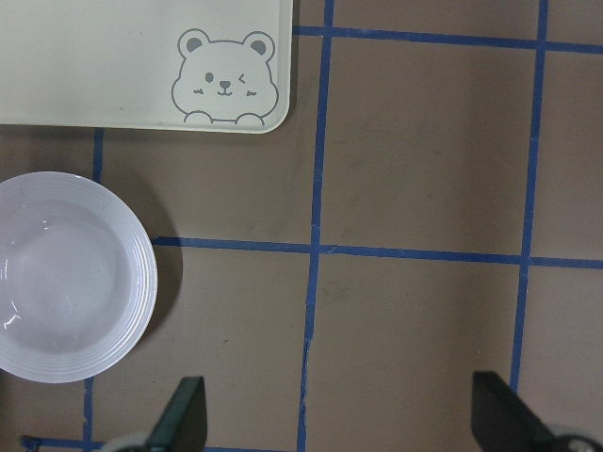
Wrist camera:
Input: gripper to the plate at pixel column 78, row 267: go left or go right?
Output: left
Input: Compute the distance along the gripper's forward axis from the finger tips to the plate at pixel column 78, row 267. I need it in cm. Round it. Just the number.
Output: 32
